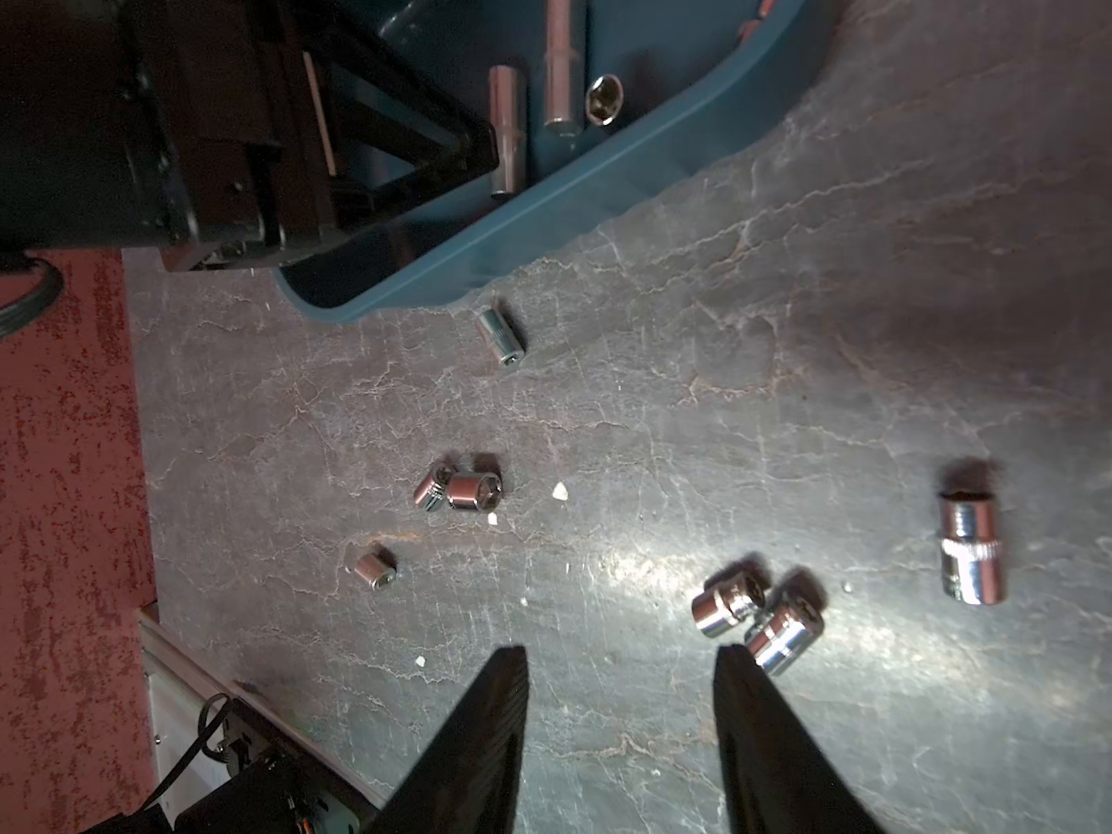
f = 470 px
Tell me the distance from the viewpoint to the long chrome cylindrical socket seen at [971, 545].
It's roughly 5.5 in from the lens.
